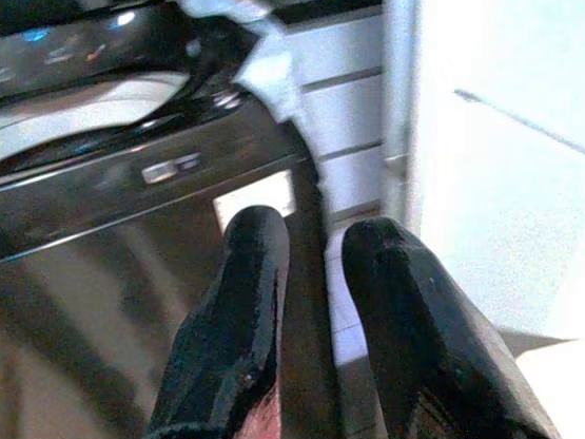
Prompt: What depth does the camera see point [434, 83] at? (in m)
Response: 0.26

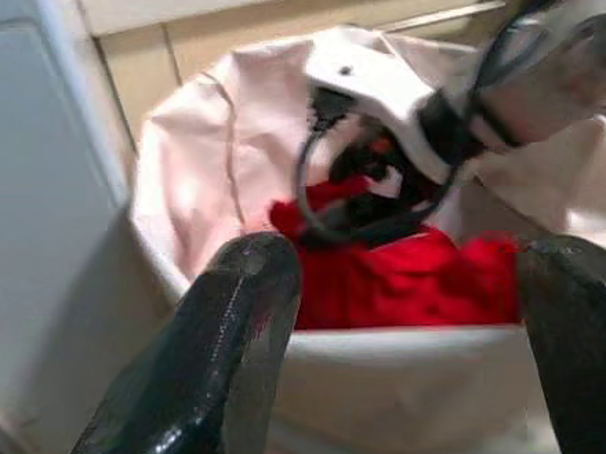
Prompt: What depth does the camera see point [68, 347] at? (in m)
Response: 0.40

